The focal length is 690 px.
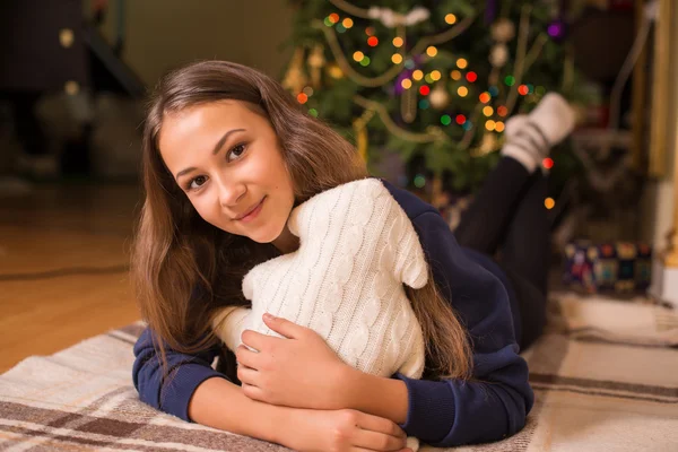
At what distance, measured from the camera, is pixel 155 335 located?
923 millimetres

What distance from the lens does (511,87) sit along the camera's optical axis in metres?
2.50

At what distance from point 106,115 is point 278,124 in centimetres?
440

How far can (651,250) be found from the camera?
7.02 feet

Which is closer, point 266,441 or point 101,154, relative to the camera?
point 266,441

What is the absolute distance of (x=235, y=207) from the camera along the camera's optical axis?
82 centimetres

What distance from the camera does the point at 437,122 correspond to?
101 inches

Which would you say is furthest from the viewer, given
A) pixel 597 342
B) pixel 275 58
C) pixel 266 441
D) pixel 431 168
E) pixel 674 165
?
pixel 275 58

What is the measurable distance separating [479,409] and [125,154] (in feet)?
15.4

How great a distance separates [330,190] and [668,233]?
1.46 meters

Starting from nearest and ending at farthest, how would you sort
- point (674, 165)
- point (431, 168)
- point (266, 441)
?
point (266, 441)
point (674, 165)
point (431, 168)

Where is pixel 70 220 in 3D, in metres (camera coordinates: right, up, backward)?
(-1.15, 0.02, -2.94)

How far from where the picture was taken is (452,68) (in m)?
2.50

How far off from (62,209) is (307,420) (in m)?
2.83

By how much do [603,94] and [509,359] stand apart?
9.55ft

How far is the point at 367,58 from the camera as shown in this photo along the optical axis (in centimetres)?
262

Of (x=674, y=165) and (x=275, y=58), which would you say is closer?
(x=674, y=165)

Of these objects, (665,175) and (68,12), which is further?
(68,12)

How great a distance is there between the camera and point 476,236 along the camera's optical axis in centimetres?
161

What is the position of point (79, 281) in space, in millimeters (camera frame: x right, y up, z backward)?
(-700, -151, -1858)

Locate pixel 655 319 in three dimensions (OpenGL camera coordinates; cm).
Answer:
(76, -22, -166)

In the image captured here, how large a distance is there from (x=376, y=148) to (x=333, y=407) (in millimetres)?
2038

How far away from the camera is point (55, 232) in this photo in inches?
104
